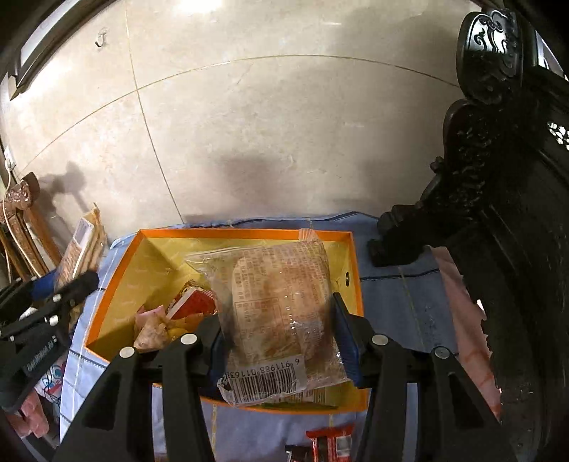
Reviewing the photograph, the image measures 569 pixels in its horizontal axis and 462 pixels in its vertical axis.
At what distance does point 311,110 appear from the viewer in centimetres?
26.7

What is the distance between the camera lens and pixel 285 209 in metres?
0.398

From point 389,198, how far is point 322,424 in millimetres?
390

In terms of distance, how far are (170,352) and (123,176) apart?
408 mm

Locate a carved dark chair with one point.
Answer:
(505, 213)

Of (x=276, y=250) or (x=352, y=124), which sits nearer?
(x=276, y=250)

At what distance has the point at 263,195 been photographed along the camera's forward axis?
0.375m

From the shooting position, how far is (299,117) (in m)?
0.276

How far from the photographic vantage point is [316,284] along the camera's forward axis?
10.9 centimetres

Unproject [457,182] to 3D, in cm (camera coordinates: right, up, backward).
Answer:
(25.3, 8.5, -23.6)

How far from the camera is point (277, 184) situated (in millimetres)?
361

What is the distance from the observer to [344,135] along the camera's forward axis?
29.4cm

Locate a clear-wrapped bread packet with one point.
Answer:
[277, 302]

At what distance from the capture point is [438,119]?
0.831 ft

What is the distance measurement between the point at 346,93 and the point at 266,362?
0.317m

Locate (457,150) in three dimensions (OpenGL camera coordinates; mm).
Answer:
(230, 120, -203)

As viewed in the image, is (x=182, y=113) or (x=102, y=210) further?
(x=102, y=210)

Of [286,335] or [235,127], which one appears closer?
[286,335]

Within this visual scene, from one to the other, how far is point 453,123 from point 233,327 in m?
0.309

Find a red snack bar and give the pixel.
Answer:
(329, 441)
